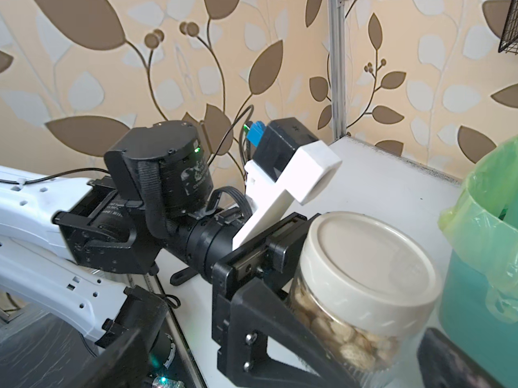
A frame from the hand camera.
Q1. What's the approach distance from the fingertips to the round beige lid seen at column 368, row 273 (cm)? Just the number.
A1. 5.3

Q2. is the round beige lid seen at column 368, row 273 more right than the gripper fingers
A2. yes

